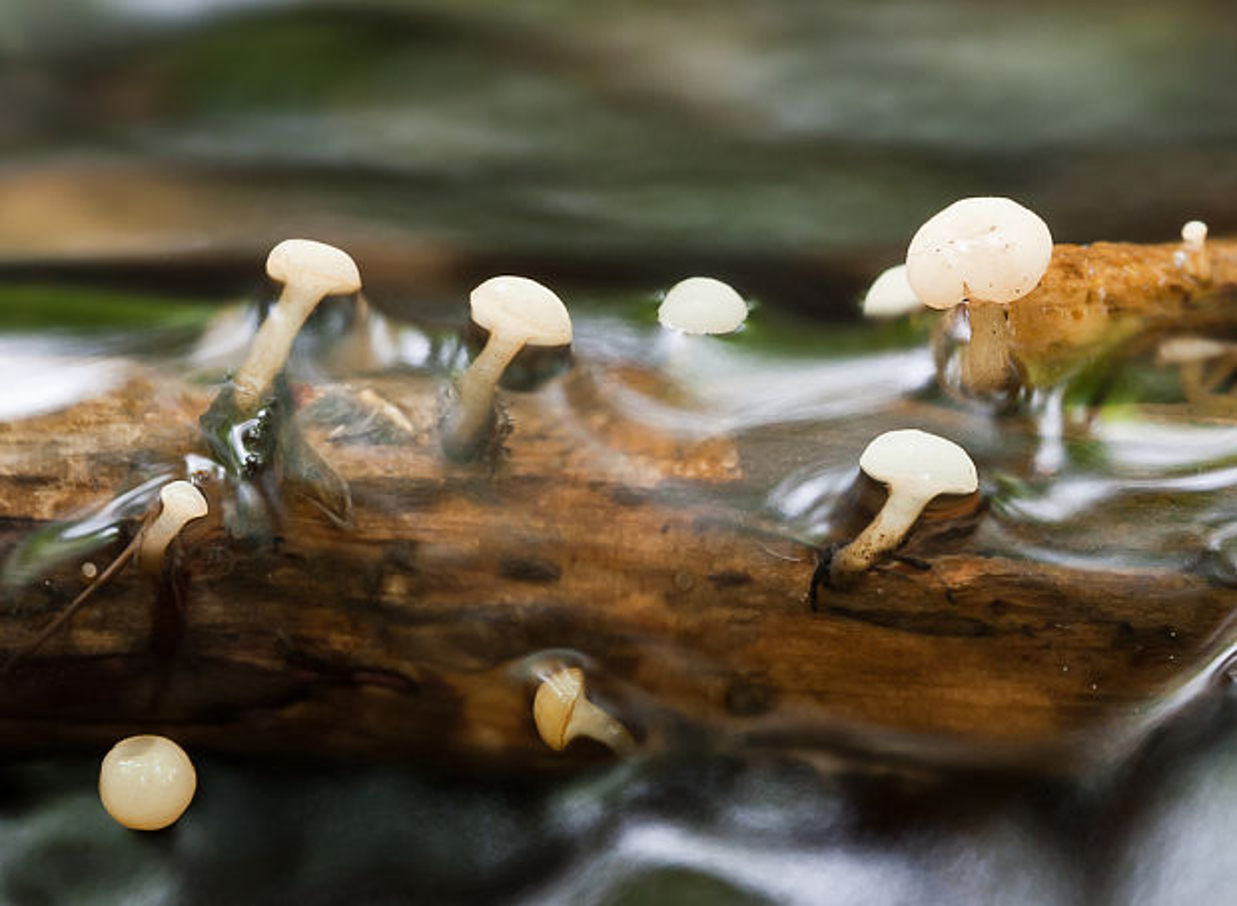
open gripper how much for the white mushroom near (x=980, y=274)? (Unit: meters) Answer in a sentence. A grasp on the white mushroom near (x=980, y=274) requires a jaw opening of about 0.008 meters.
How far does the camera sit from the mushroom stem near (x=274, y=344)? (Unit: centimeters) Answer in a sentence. The camera sees the mushroom stem near (x=274, y=344) at a depth of 11.4 centimeters.
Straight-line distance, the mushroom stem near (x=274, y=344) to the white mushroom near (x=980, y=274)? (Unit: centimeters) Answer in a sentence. The distance of the mushroom stem near (x=274, y=344) from the white mushroom near (x=980, y=274) is about 4.5 centimeters.
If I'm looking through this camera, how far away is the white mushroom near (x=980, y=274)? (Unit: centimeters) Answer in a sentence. Along the camera's viewing axis, the white mushroom near (x=980, y=274) is 10.5 centimeters out.
